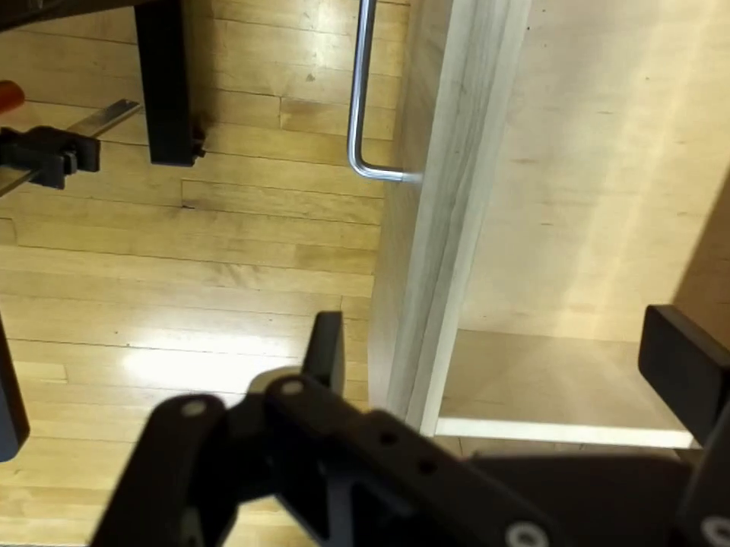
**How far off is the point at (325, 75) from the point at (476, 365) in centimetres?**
80.3 centimetres

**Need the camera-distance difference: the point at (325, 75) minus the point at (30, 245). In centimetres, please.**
-15.6 centimetres

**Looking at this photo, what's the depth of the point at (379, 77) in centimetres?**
102.7 centimetres

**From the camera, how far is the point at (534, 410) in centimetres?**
34.6 centimetres

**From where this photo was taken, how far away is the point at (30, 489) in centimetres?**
152.7 centimetres

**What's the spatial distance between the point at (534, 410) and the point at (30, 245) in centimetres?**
117.3 centimetres

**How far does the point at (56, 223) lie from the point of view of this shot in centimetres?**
117.0 centimetres

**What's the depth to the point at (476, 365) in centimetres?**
37.2 centimetres

